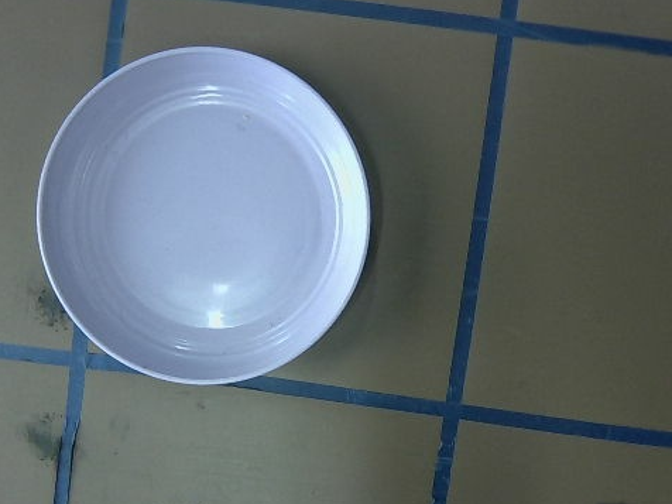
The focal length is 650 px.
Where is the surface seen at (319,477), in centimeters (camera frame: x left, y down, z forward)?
(1.0, 14.5, 41.3)

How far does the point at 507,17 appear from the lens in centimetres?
41.2

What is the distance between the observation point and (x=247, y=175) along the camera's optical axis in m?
0.414

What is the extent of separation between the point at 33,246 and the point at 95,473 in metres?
0.153

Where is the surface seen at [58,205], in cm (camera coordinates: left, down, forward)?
(17.0, -2.9, 40.4)

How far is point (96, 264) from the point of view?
41.2cm

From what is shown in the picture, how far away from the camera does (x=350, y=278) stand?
395mm

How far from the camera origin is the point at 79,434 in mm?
421

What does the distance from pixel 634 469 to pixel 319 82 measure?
0.315 meters

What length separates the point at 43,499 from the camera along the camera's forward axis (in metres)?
0.421

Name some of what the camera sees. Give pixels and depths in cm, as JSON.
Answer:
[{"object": "lavender plate", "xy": [202, 215], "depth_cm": 41.6}]

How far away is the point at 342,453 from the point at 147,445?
0.126m

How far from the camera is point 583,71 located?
0.409m

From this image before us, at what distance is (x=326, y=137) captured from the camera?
40.0 cm

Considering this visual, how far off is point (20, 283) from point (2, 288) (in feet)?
0.042
